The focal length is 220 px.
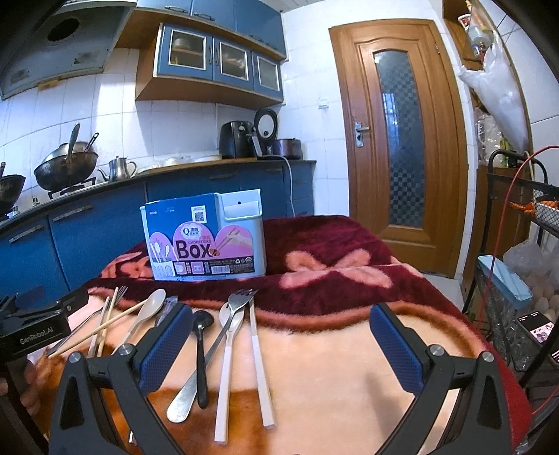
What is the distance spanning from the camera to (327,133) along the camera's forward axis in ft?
4.632

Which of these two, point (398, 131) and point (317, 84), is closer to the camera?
point (398, 131)

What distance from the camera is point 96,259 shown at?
50.3cm

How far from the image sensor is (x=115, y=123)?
0.786 meters

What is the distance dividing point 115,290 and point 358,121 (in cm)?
154.7

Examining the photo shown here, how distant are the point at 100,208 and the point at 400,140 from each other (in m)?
1.600

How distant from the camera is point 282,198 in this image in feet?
4.273

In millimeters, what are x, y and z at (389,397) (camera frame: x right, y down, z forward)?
(71, 101, 99)

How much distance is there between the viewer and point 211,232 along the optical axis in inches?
10.85

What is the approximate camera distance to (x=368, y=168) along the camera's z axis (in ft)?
4.304

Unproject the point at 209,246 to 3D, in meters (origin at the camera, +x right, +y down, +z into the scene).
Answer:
(-0.095, 0.005, 0.278)

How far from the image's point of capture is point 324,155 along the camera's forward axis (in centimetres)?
148.5

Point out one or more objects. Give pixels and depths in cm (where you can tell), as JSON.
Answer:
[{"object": "wooden door", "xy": [402, 140], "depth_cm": 111.9}, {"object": "wire rack", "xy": [546, 214]}, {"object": "white-handled spoon", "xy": [227, 357], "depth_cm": 15.1}, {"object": "white-handled utensil", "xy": [259, 354], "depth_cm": 15.4}, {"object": "black spoon", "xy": [202, 350], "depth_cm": 15.5}]

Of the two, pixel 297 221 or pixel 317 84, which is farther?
pixel 317 84

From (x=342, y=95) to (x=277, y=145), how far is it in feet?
2.012

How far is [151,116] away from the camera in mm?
957

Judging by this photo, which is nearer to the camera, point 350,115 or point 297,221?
point 297,221

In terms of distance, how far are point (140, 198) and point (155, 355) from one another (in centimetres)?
73.1
